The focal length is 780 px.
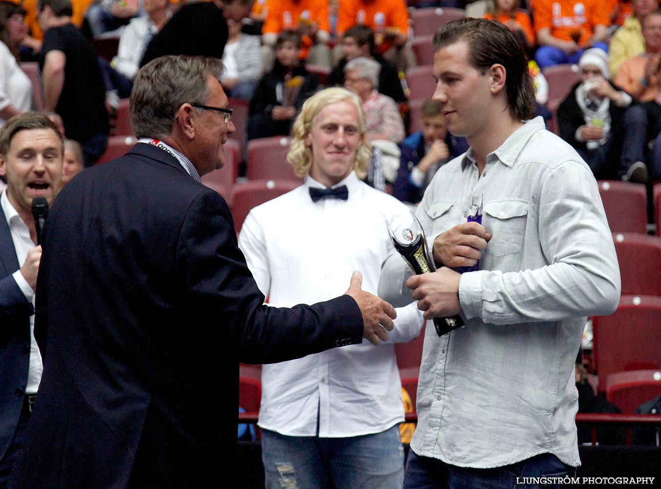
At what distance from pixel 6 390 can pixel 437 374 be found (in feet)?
4.24

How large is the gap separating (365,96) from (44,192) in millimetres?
3905

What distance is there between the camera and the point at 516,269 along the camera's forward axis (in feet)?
5.96

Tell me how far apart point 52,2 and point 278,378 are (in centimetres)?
385

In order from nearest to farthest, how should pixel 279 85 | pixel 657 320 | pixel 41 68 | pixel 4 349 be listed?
1. pixel 4 349
2. pixel 657 320
3. pixel 41 68
4. pixel 279 85

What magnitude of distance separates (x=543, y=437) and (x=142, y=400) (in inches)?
35.4

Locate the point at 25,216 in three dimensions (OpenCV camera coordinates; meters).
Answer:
(-1.00, -0.09, 2.58)

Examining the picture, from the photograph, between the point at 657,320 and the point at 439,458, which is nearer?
the point at 439,458

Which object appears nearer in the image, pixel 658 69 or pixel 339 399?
pixel 339 399

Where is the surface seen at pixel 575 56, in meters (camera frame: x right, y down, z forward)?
(2.49, -1.91, 7.97)

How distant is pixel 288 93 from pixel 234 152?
1.05 meters

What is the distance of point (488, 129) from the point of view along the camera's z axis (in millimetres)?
1927

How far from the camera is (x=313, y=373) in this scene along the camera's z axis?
8.51ft

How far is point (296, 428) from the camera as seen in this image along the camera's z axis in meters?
2.53

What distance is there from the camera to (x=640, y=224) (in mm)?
4977

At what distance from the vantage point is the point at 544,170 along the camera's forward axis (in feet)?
5.82

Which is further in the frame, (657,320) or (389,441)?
(657,320)

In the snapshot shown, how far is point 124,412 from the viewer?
5.76 feet

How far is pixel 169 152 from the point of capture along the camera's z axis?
194 cm

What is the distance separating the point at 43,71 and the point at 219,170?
4.44ft

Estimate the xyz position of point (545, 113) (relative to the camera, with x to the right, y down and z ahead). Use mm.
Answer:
(1559, -951, 5676)

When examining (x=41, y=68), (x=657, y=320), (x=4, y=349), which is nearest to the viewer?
(x=4, y=349)

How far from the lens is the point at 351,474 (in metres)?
2.51
